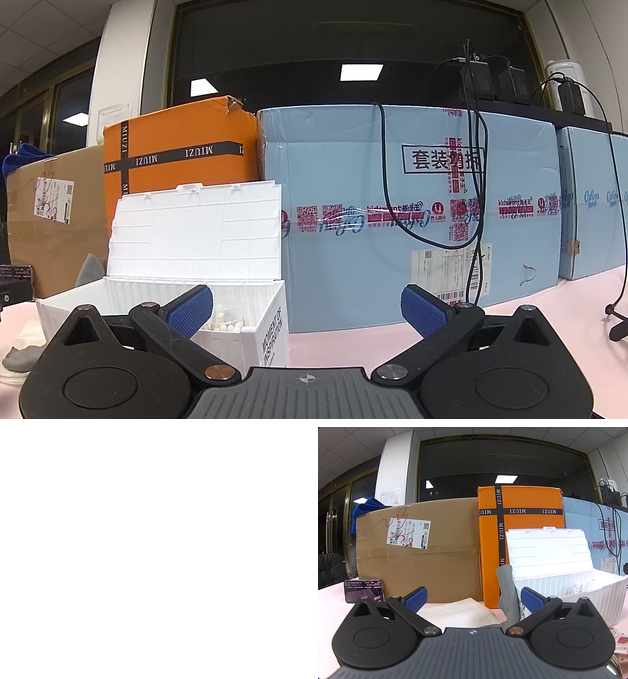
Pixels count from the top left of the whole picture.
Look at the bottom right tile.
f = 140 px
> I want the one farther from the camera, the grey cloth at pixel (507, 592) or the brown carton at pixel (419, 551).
The brown carton.
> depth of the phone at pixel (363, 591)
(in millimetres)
345mm.
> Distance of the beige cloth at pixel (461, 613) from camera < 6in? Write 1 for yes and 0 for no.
0
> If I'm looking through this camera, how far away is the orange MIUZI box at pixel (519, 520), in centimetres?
30.3cm.
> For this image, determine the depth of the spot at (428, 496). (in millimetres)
3164mm.
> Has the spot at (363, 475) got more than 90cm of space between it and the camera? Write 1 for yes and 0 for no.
1
